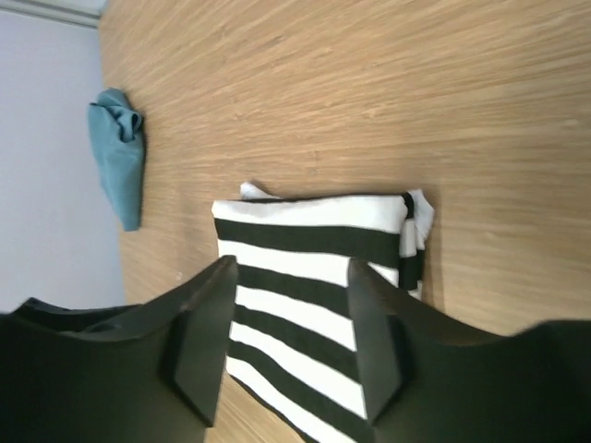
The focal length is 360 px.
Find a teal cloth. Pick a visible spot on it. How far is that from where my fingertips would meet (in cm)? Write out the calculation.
Where the fingertips would meet: at (290, 264), depth ≈ 14.9 cm
Teal cloth: at (114, 124), depth ≈ 54.7 cm
Ahead = object depth − fingertip depth = 54.7 − 14.9 = 39.8 cm
Right of the fingertips ≈ -27.6 cm
Down from the fingertips ≈ -16.6 cm
Straight-line distance = √(ahead² + right² + down²) = √(39.8² + (-27.6)² + (-16.6)²) = 51.2 cm
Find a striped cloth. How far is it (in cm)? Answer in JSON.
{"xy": [292, 350], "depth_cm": 27.1}
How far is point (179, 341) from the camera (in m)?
0.085
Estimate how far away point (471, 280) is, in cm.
18.2
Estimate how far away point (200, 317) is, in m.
0.103
